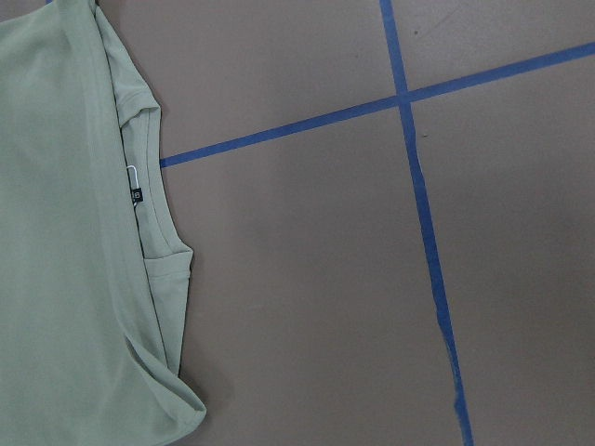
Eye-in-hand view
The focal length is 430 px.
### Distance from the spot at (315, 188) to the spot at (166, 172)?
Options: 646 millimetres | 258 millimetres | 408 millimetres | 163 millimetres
163 millimetres

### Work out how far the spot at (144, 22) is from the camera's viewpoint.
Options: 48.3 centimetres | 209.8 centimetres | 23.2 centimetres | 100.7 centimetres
48.3 centimetres

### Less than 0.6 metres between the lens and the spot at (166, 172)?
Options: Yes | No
Yes

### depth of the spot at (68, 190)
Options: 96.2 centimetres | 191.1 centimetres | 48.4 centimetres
48.4 centimetres

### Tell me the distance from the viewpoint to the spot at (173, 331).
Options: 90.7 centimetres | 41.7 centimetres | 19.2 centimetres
41.7 centimetres

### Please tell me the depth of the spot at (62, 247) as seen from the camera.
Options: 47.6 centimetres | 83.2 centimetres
47.6 centimetres

